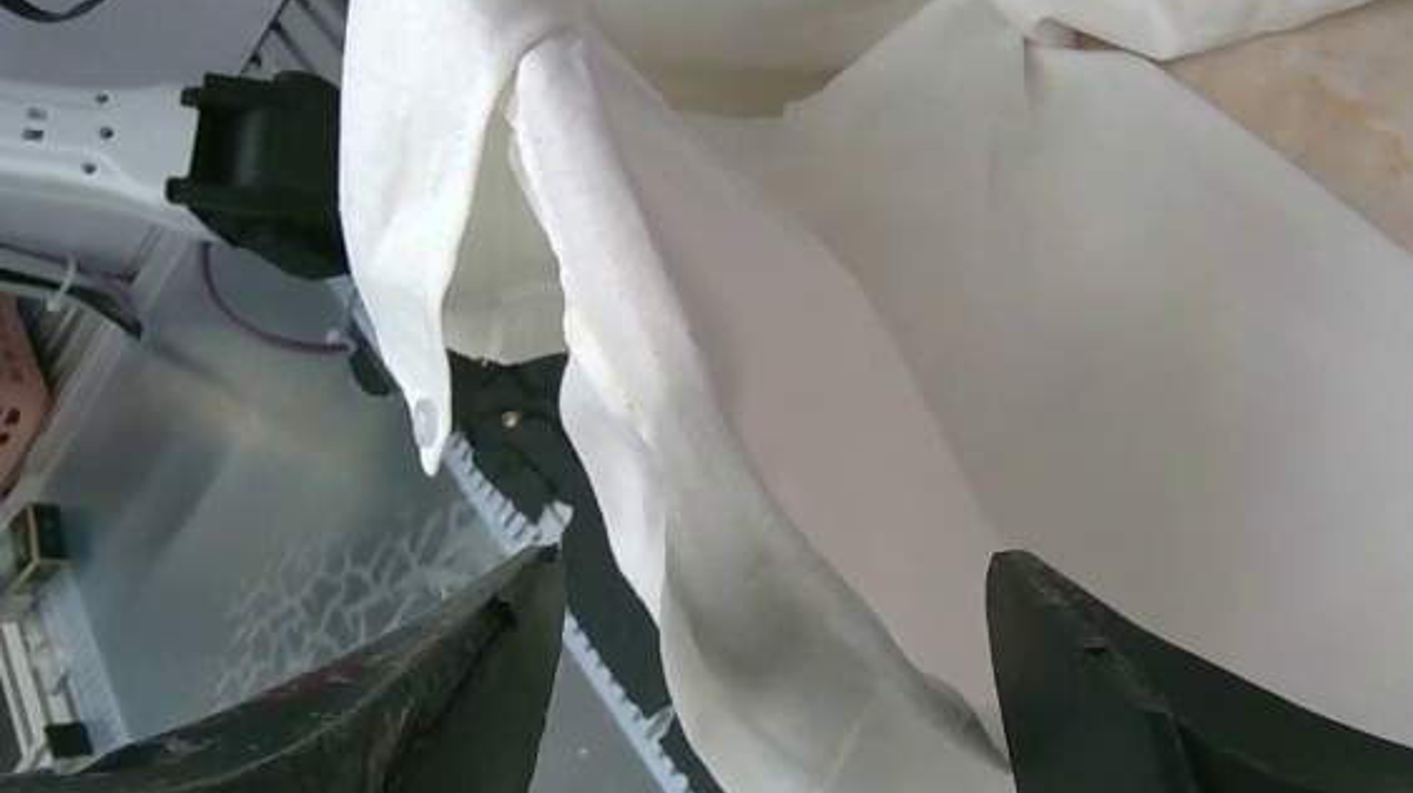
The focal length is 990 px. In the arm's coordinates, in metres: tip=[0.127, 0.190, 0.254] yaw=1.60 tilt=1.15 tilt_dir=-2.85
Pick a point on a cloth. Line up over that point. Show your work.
Cloth: at (922, 287)
Spot straight below the gripper: (778, 553)
Gap right in the picture ~ -0.070 m (measured in the arm's xy plane; from this camera angle, the point appears right of the landing spot)
Gap up in the picture ~ 0.124 m
Picture right, in the arm's axes = (cos(yaw), sin(yaw)) = (cos(1.60), sin(1.60)) = (-0.029, 1.000)
Picture up, in the arm's axes = (-sin(yaw), cos(yaw)) = (-1.000, -0.029)
Move = gap right * picture right + gap up * picture up = -0.070 * (-0.029, 1.000) + 0.124 * (-1.000, -0.029) = (-0.122, -0.074) m
Target = tip + move = (0.127, 0.190) + (-0.122, -0.074) = (0.005, 0.116) m
Length of the move = sqrt((-0.122)**2 + (-0.074)**2) = 0.143 m
Lined up before the move (within 0.02 m)? 0.143 >= 0.02, so no
